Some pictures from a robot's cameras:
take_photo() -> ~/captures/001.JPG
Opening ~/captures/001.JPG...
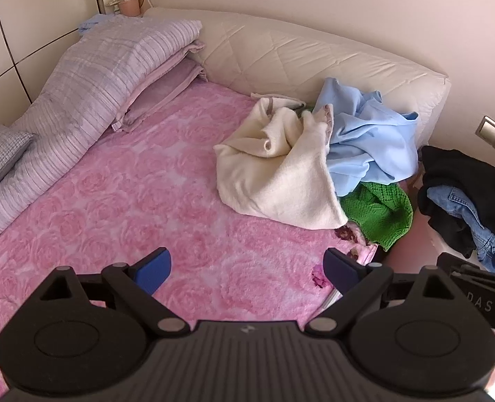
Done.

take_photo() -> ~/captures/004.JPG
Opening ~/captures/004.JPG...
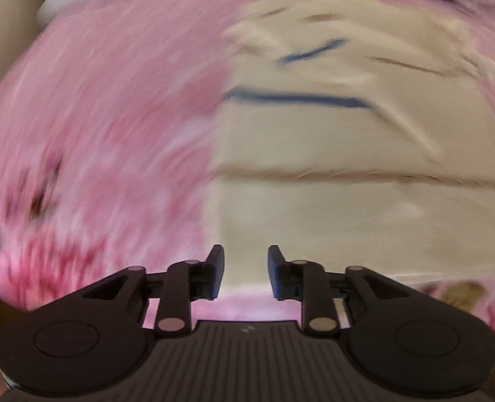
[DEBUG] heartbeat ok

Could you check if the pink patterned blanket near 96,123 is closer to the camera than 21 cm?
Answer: nope
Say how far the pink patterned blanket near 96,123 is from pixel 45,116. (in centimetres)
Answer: 17.2
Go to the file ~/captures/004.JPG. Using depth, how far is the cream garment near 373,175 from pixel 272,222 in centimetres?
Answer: 12.3
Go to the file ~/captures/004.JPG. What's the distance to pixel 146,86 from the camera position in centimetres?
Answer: 37.3
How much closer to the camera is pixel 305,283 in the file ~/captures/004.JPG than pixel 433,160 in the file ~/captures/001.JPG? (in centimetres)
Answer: 55.1
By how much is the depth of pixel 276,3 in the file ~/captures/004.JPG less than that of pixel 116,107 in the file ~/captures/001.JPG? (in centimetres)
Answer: 29.2
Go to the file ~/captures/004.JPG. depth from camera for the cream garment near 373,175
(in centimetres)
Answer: 26.0
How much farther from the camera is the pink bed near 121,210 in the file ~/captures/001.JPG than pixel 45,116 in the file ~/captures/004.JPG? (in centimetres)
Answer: 27.8
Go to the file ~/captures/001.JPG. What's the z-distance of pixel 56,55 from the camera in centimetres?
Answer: 138.9
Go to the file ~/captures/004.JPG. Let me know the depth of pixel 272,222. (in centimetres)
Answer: 25.2
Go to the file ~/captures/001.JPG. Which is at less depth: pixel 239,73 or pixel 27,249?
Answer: pixel 27,249
